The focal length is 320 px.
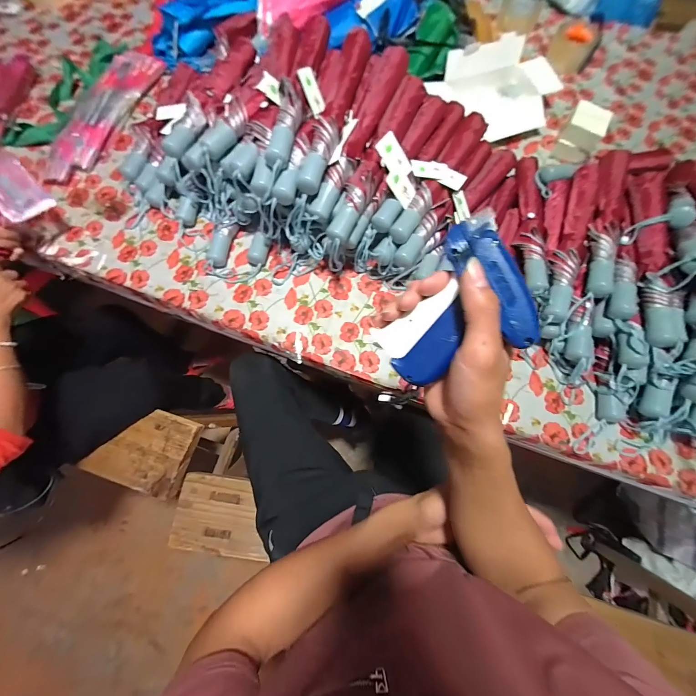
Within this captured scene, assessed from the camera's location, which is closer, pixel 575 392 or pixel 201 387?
pixel 575 392

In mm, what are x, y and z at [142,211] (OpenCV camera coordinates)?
(-446, -297, 686)

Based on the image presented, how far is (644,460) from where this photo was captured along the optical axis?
1.762 ft

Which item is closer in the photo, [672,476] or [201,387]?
[672,476]

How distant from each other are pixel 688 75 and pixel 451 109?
76.1cm

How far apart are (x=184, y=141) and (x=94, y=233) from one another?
0.280 m

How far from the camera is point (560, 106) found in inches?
31.11

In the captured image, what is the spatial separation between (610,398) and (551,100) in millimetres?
768

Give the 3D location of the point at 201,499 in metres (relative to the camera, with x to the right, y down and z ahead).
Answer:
(-0.289, 0.299, 0.622)

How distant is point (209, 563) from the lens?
3.893 ft

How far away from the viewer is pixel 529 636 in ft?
0.838

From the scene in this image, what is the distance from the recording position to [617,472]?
54.6 centimetres

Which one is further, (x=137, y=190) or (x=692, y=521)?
(x=692, y=521)

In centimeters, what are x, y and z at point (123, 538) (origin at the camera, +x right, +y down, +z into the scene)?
(-83.7, 71.2, 117.7)

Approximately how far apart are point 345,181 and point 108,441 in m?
0.789

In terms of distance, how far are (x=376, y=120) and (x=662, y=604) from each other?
53.64 inches

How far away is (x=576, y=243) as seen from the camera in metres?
0.563

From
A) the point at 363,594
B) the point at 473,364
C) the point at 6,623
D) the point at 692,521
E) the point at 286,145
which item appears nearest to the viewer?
the point at 473,364

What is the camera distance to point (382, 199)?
57.1 centimetres

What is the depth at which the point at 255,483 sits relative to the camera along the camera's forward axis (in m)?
0.547

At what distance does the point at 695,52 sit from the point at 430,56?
29.22 inches

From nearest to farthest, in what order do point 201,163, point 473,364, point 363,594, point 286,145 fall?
point 473,364 < point 363,594 < point 286,145 < point 201,163

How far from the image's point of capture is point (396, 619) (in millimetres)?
292
